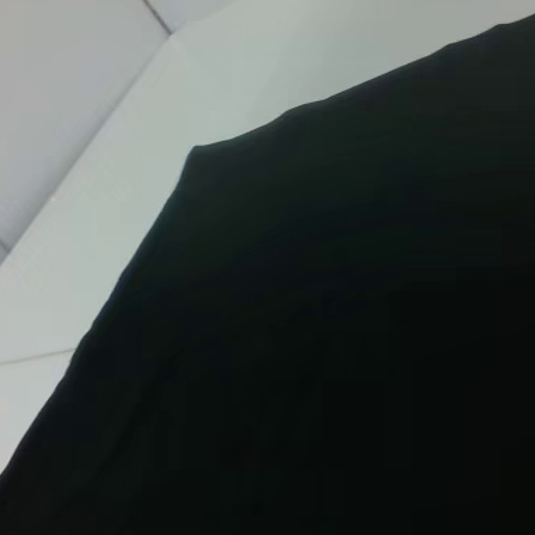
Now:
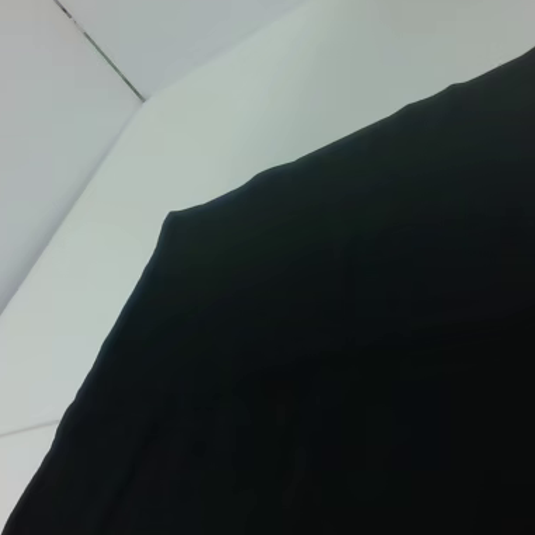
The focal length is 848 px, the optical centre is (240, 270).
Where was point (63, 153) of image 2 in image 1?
[86, 83]
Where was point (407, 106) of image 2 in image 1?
[449, 45]
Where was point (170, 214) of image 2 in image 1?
[194, 148]
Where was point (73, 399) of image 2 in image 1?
[89, 329]
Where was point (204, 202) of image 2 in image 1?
[230, 138]
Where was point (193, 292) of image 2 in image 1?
[215, 228]
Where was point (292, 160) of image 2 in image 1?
[324, 98]
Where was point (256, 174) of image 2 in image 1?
[285, 111]
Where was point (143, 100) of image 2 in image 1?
[171, 33]
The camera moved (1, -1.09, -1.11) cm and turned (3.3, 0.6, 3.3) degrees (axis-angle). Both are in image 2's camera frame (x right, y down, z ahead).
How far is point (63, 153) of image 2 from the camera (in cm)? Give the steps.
Same point in image 1: (86, 83)
Lens distortion: small
Corrected for the turn = (86, 83) rotated by (-3.3, -0.6, -3.3) degrees = (69, 143)
Parallax in y = 143 - 153 = -10 px
Pixels from centre = 143 - 270 = -127 px
Depth = (focal length · move down - pixels from centre · move ahead) / parallax = (848 · (-1.09) - (-127) · (-1.11)) / (-10) = (-924.32 - 140.97) / (-10) = -1065.29 / (-10) = 106.5 cm
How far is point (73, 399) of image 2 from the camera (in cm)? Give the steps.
Same point in image 1: (89, 329)
Lens distortion: small
Corrected for the turn = (89, 329) rotated by (-3.3, -0.6, -3.3) degrees = (84, 387)
Parallax in y = 387 - 399 = -12 px
Pixels from centre = 387 - 270 = 117 px
Depth = (focal length · move down - pixels from centre · move ahead) / parallax = (848 · (-1.09) - 117 · (-1.11)) / (-12) = (-924.32 - (-129.87)) / (-12) = -794.45 / (-12) = 66.2 cm
